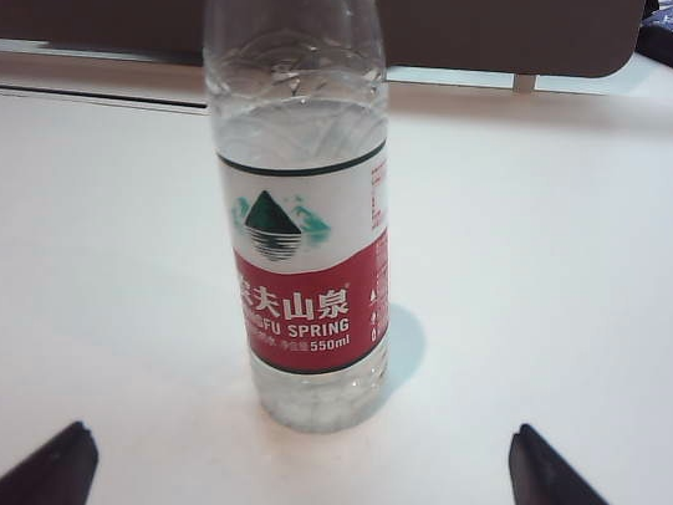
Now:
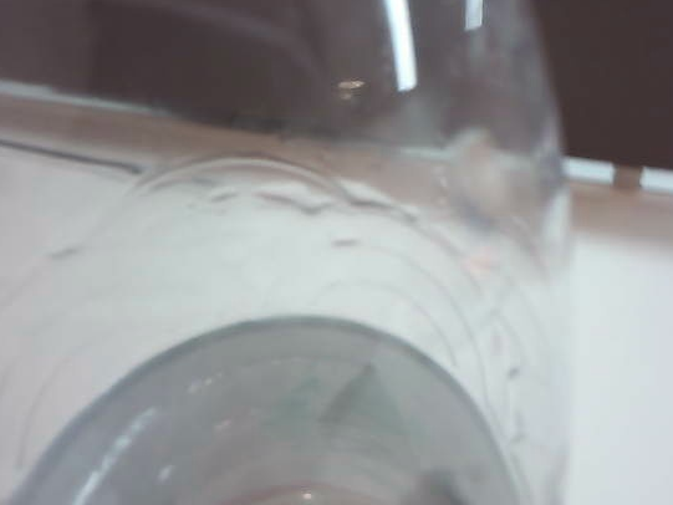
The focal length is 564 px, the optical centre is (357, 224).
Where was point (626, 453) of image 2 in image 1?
[493, 230]
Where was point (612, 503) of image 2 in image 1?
[481, 251]
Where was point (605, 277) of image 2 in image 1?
[497, 146]
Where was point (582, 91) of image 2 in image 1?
[486, 15]
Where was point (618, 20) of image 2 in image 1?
out of view
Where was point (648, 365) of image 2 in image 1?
[516, 189]
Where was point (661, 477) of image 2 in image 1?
[511, 239]
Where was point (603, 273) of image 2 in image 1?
[497, 143]
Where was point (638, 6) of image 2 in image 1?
out of view
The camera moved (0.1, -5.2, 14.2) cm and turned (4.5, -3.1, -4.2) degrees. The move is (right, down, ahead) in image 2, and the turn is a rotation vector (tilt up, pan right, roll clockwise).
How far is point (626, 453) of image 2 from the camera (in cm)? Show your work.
In image 1: (493, 230)
Lens distortion: small
Corrected for the turn = (493, 230) rotated by (-4.5, 3.1, 4.2) degrees = (524, 286)
Disparity in y = 286 - 453 = -167 px
Pixels from centre = 286 - 224 = 62 px
Depth = (focal length * move down - pixels from centre * move ahead) / disparity = (564 * (-5.2) - 62 * 14.2) / (-167) = (-2932.8 - 880.4) / (-167) = -3813.2 / (-167) = 22.8 cm
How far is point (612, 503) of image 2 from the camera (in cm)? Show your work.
In image 1: (481, 251)
Lens distortion: small
Corrected for the turn = (481, 251) rotated by (-4.5, 3.1, 4.2) degrees = (510, 307)
Disparity in y = 307 - 503 = -196 px
Pixels from centre = 307 - 224 = 83 px
Depth = (focal length * move down - pixels from centre * move ahead) / disparity = (564 * (-5.2) - 83 * 14.2) / (-196) = (-2932.8 - 1178.6) / (-196) = -4111.4 / (-196) = 21.0 cm
